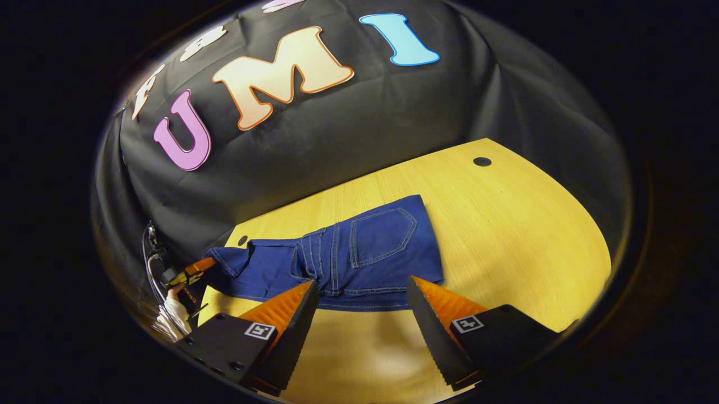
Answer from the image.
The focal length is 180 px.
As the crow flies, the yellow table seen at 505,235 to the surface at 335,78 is 23 inches.
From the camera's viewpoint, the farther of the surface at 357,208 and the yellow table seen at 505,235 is the surface at 357,208.
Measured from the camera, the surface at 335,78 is 15 inches away.
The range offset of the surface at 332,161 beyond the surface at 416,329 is 14 inches.
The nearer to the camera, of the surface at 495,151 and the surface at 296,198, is the surface at 495,151.
